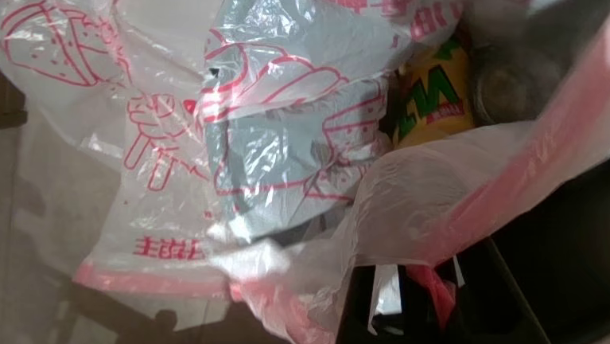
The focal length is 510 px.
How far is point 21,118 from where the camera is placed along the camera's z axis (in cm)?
68.8

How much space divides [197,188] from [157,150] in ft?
0.184

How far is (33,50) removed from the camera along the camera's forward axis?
507 millimetres

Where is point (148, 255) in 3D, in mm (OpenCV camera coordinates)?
(-175, 94, 602)

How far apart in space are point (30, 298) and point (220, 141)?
651 millimetres

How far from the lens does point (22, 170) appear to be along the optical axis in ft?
2.352

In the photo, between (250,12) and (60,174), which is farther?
(60,174)

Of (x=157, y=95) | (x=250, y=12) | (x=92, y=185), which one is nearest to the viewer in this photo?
(x=250, y=12)

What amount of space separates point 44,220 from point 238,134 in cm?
56.2

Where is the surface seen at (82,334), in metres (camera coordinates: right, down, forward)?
(-0.311, 0.230, 0.759)

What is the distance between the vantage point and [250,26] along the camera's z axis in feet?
0.786

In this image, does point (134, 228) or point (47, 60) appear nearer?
point (47, 60)

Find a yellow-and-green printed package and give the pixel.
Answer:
(433, 103)

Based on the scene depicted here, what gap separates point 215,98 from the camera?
253mm

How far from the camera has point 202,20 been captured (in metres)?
0.432

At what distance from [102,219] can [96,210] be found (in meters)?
0.014

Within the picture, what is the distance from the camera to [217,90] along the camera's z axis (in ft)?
0.823

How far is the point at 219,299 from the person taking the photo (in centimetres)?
65.6
